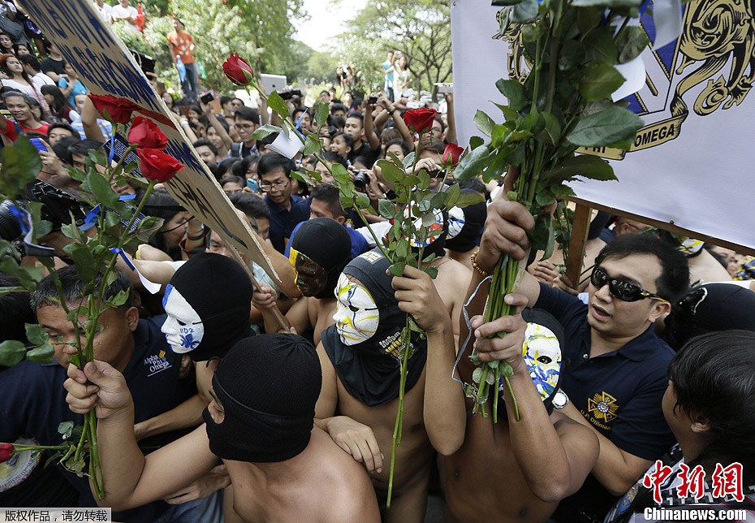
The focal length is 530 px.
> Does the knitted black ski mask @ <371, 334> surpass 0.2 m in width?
Yes.
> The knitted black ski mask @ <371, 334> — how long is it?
It comes to about 0.42 m.
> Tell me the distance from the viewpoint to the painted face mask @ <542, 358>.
I'd say 1.24 m.
